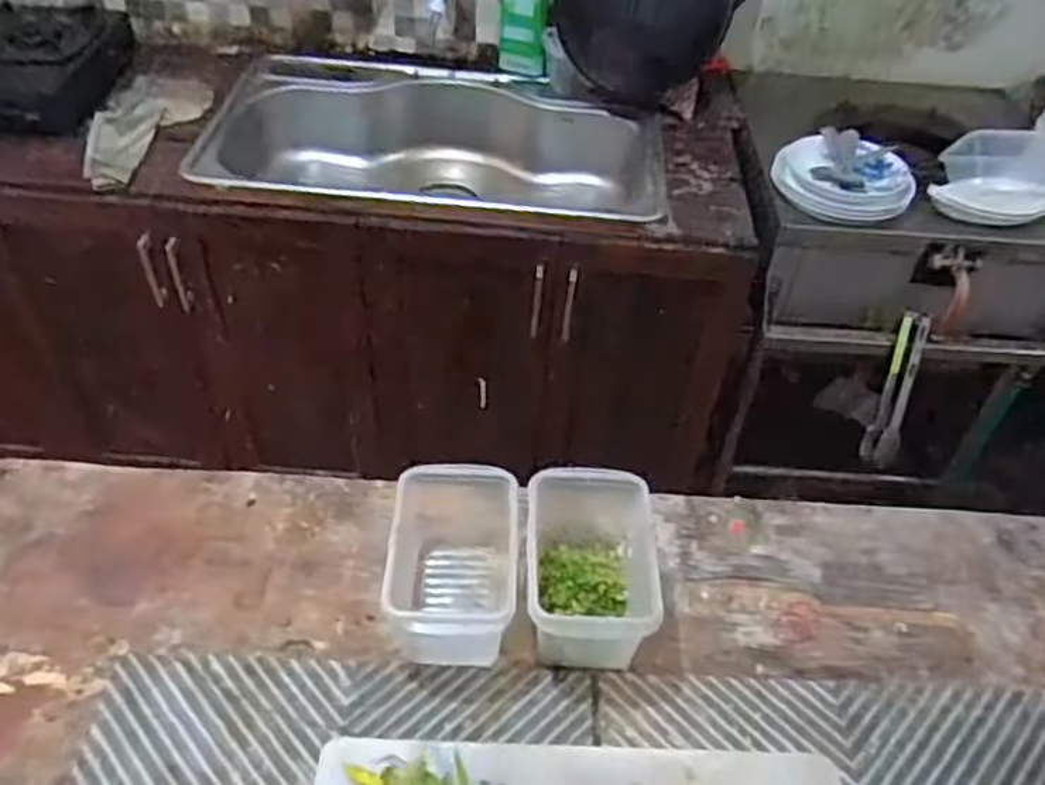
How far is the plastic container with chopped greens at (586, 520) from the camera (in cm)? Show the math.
Edges: (591, 467), (591, 668)
Real span ≈ 17.4 cm
Apparent span = 668 − 467 = 201 px
Focal length ≈ 840 px
Distance from the camera = focal length × real span / apparent span = 840 × 17.4 / 201 = 72.7 cm
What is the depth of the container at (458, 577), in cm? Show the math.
Edges: (449, 464), (449, 665)
Real span ≈ 17.4 cm
Apparent span = 665 − 464 = 201 px
Distance from the camera = focal length × real span / apparent span = 840 × 17.4 / 201 = 72.7 cm
